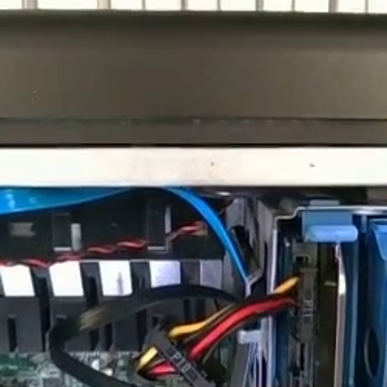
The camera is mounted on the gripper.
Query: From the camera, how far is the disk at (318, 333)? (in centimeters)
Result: 19.6 centimeters
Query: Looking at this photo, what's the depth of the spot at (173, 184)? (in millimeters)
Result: 176 millimeters
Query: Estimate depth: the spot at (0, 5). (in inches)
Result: 13.6 inches
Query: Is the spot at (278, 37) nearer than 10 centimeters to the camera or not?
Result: no
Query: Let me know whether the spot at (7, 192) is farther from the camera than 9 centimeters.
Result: yes
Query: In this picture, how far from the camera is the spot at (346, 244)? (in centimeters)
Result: 23.1 centimeters
